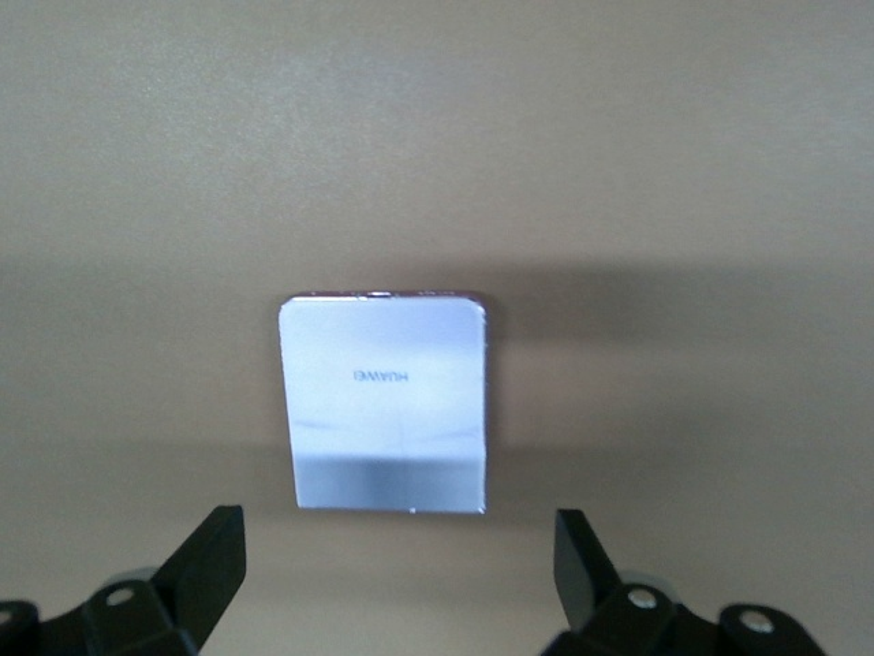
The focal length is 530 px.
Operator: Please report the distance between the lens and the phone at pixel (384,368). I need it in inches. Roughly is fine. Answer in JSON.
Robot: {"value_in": 7}
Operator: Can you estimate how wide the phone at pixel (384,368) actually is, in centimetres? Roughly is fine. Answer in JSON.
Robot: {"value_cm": 7}
